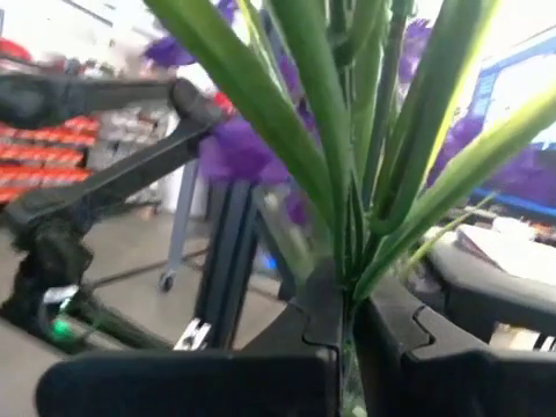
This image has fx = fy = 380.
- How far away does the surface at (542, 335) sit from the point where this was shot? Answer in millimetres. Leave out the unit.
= 540
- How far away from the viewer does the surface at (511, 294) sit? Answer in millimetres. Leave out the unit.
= 558
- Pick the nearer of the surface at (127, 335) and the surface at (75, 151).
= surface at (127, 335)
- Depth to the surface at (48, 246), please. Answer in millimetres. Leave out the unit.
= 432
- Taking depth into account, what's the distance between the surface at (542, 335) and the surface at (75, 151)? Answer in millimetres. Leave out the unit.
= 3373
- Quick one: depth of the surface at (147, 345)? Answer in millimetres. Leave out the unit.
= 454
